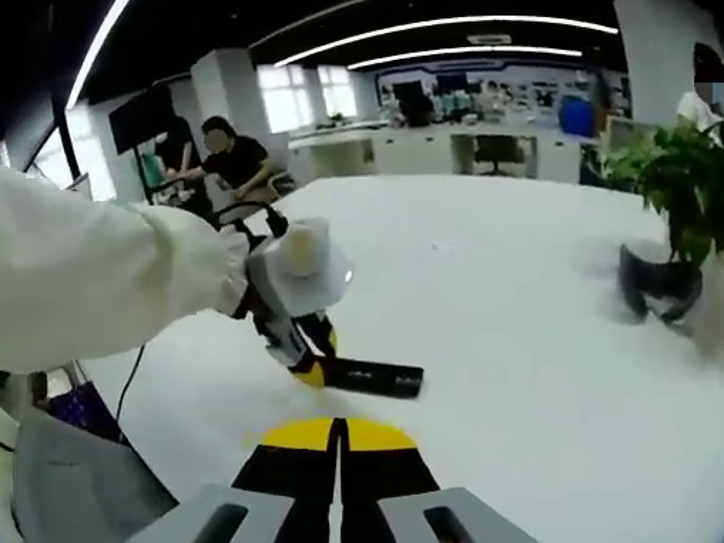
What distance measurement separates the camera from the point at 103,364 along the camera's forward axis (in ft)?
1.314

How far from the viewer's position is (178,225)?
0.651 feet

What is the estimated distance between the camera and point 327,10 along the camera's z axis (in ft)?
8.657

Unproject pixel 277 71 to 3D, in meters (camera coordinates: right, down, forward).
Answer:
(-1.282, -3.194, 3.891)

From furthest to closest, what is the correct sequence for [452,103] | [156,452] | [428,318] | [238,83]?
1. [452,103]
2. [238,83]
3. [428,318]
4. [156,452]

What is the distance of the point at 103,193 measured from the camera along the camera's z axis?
232.2cm

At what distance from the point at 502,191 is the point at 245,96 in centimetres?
350.6

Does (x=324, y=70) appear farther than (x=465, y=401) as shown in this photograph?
Yes

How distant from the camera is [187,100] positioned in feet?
10.276

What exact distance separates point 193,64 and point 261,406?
4.385 m

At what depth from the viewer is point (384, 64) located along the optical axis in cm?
441.5

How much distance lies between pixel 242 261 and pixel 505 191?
82.4 cm

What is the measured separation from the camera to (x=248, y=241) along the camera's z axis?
0.834 feet

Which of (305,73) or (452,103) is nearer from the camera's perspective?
(452,103)

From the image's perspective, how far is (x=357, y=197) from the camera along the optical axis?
95.5 centimetres

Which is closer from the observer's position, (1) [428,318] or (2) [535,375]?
(2) [535,375]

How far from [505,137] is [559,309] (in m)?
2.647

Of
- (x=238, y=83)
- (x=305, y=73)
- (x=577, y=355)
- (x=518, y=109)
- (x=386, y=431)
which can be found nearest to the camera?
(x=386, y=431)

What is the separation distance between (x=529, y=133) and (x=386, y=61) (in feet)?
11.747

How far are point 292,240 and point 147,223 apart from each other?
113 millimetres

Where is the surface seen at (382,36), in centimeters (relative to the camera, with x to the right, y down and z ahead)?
(44.7, -395.0, 392.8)

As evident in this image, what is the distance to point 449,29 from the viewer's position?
3585 mm

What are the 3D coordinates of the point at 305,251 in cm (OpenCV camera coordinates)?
(-4.1, -1.4, 21.6)
